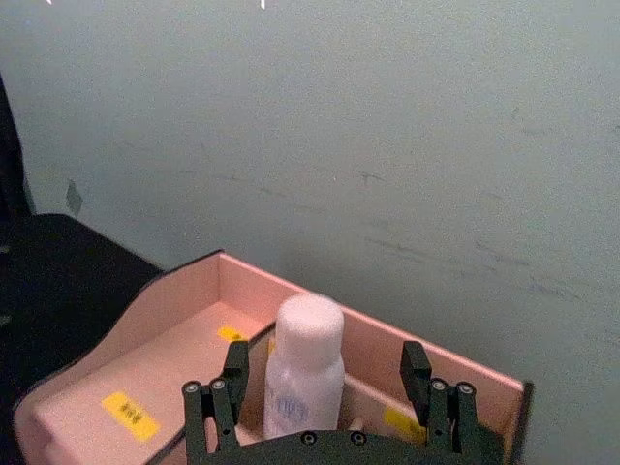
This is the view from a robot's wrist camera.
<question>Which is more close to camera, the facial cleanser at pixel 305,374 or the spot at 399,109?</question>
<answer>The facial cleanser at pixel 305,374</answer>
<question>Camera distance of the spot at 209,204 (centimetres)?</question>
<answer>49.3 cm</answer>
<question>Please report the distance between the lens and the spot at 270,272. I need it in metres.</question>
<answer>0.461 m</answer>
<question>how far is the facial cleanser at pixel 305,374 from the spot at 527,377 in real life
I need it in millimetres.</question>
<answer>223 mm</answer>
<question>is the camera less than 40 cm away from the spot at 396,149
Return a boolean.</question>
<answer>True</answer>
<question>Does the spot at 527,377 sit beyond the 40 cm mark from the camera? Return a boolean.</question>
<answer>False</answer>
